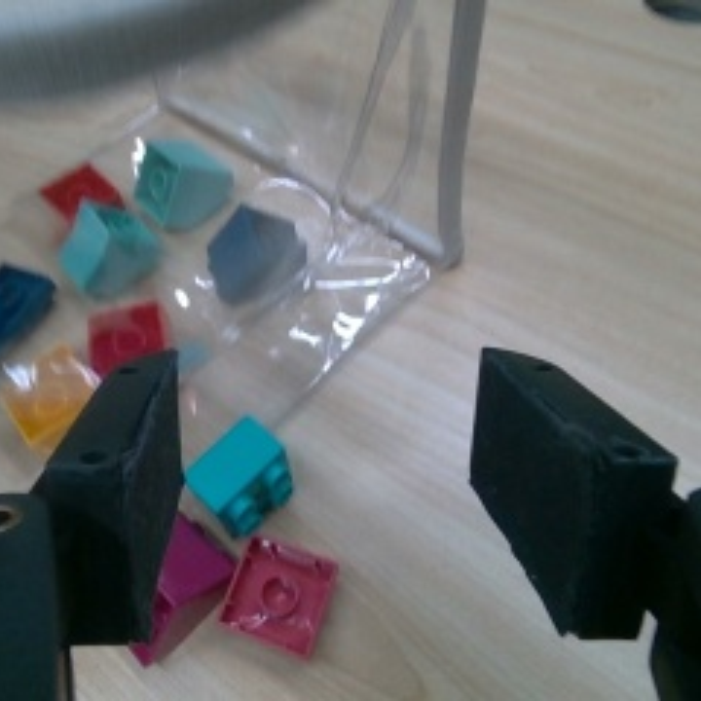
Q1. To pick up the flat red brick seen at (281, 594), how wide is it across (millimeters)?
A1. 33 millimeters

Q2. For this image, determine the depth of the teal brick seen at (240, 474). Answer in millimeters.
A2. 209 millimeters

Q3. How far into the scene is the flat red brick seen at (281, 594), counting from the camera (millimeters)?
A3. 210 millimeters

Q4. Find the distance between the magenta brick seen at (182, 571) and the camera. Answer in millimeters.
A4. 206 millimeters

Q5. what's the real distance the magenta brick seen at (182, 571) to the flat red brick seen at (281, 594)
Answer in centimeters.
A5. 3.4 centimeters

